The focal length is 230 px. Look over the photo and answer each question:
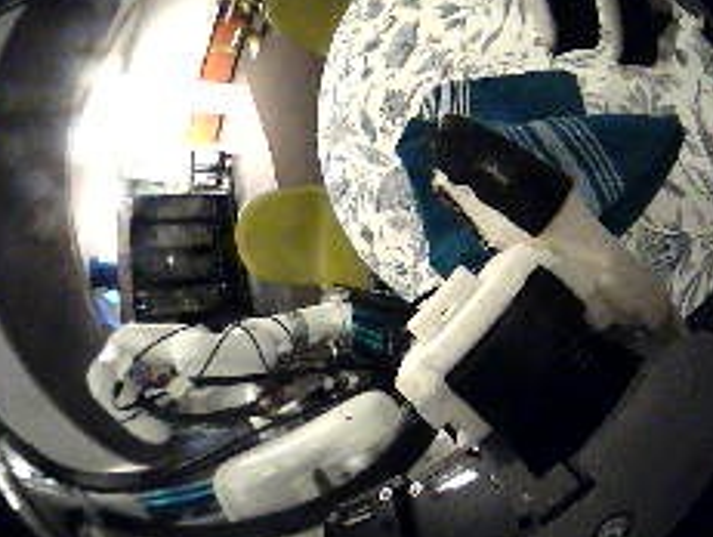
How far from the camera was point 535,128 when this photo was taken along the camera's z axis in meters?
0.15

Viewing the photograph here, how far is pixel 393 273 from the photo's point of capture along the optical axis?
0.44 meters

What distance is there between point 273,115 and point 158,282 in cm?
294.8

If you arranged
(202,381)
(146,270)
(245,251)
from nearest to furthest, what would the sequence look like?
(202,381)
(245,251)
(146,270)

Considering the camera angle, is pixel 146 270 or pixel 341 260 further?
pixel 146 270

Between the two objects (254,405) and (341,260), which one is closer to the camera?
(254,405)

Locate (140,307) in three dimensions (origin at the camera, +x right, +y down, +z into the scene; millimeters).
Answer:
(-3142, 650, 2626)

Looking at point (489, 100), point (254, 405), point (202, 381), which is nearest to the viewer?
point (489, 100)

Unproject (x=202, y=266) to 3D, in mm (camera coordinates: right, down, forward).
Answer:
(-2492, 20, 3374)

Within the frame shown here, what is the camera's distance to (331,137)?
0.52 m

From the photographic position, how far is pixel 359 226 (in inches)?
19.42

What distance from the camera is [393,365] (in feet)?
1.87

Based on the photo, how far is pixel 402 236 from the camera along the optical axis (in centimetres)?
41.4

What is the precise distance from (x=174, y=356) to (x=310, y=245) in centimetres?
81.5

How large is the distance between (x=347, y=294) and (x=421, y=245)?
313 millimetres

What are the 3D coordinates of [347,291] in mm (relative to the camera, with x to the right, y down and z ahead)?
(-25, 65, 650)

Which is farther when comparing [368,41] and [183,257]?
[183,257]

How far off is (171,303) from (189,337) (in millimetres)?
3663

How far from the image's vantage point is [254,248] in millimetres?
1007

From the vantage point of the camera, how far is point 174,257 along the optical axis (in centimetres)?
306.8

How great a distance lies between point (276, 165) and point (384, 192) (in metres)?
2.56

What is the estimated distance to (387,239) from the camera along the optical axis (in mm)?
442

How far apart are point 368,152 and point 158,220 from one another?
13.064ft
